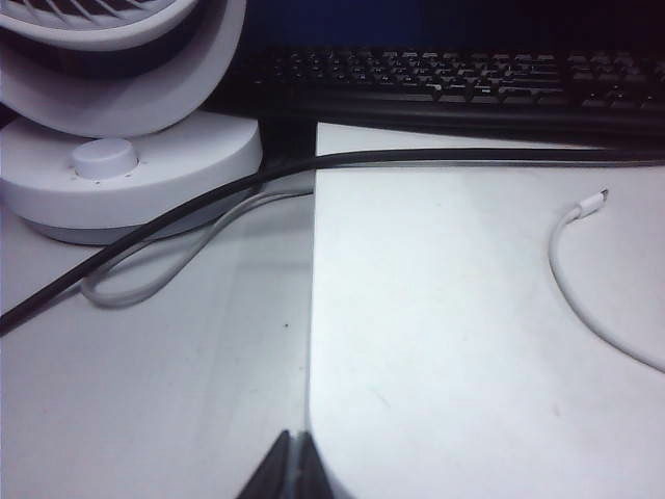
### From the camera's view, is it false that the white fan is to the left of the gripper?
no

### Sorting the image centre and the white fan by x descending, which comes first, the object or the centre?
the centre

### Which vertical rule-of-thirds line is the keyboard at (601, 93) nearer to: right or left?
right

